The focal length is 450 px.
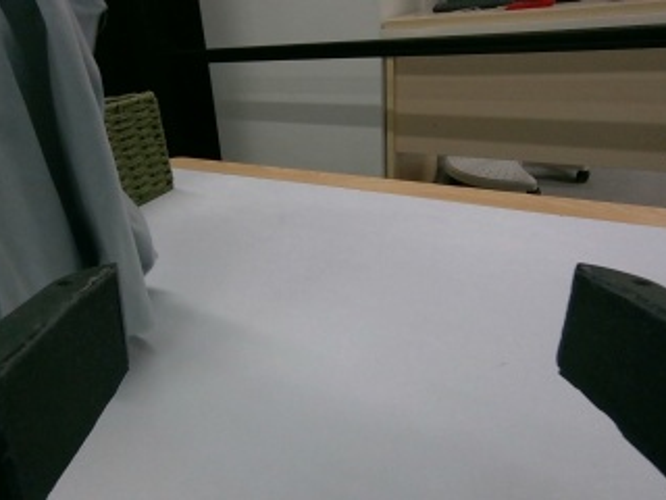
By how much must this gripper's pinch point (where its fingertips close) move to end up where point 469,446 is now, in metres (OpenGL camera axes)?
(0.064, -0.087, -0.107)

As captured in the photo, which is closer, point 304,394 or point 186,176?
point 304,394

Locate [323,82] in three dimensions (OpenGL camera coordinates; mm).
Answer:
(-36, 604, -1631)

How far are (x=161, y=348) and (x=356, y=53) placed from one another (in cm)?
110.8

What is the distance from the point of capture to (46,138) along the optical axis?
0.216 m

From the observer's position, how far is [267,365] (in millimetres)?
274

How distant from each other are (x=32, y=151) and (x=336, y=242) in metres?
0.256

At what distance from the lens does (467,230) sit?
41.9cm

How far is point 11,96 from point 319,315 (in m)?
0.217

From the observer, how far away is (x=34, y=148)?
0.207 metres

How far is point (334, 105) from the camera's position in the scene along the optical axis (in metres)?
1.652

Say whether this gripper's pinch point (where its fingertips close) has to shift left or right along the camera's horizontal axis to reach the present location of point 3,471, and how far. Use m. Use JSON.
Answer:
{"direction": "left", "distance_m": 0.044}

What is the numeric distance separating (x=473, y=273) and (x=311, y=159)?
149.6cm

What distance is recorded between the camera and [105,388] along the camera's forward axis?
81 millimetres

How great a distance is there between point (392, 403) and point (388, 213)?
0.808ft

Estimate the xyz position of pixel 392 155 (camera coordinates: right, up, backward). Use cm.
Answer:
(21.2, 34.3, -165.7)

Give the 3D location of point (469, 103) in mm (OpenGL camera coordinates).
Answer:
(428, 464, -1459)

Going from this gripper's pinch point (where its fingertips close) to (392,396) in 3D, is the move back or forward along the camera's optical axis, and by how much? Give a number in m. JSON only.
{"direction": "forward", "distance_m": 0.136}

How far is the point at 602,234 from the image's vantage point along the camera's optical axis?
0.396 metres

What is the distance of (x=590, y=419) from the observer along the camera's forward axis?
23.1 cm

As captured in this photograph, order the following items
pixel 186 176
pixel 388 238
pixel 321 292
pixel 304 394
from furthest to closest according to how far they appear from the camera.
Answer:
pixel 186 176, pixel 388 238, pixel 321 292, pixel 304 394

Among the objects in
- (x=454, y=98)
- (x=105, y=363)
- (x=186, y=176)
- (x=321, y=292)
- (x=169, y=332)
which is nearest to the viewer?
(x=105, y=363)

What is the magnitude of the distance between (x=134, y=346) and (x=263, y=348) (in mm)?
89

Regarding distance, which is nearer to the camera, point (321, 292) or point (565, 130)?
point (321, 292)

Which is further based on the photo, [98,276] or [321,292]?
[321,292]

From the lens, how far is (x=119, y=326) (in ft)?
0.286

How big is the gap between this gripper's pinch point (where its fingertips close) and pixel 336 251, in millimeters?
286
